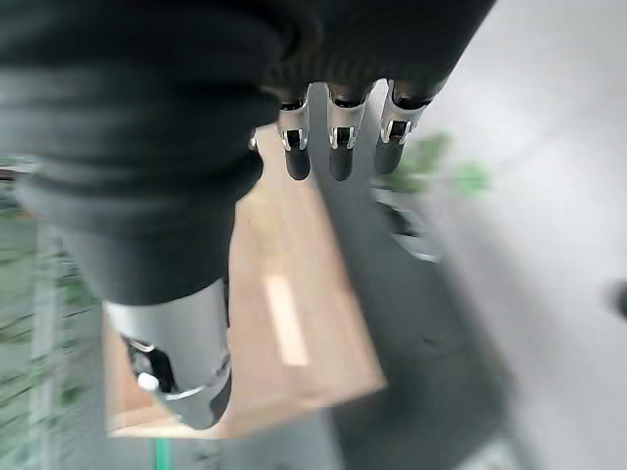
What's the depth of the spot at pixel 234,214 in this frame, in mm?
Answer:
I'd estimate 77 millimetres.
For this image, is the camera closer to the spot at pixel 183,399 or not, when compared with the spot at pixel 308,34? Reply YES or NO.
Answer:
NO
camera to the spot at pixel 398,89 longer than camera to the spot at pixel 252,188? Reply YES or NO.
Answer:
YES
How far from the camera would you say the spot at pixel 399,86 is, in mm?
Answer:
Roughly 114 millimetres.
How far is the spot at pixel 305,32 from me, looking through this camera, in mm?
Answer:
That's 65 millimetres.
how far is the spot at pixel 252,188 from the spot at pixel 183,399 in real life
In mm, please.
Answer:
Best guess: 74 millimetres.
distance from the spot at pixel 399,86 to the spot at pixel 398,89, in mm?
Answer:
5 millimetres
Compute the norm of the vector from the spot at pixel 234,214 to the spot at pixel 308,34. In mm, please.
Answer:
Straight line: 42 millimetres.
